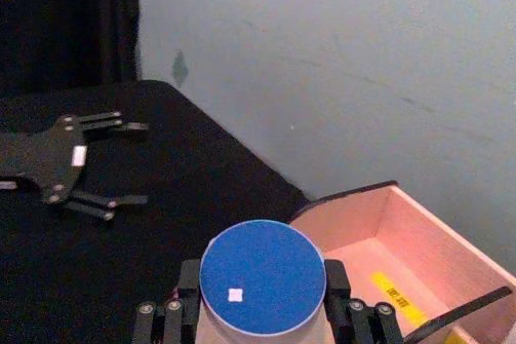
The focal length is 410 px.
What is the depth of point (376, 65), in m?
0.40
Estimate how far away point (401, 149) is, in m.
0.40
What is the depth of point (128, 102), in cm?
74.9
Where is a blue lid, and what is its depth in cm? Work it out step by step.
Location: (263, 274)
Opposite edges: (200, 277), (324, 277)
Apparent span = 324 - 200 = 124 px
True span ≈ 4.5 cm
Distance = focal length · true span / apparent span = 410 · 4.5 / 124 = 14.9 cm
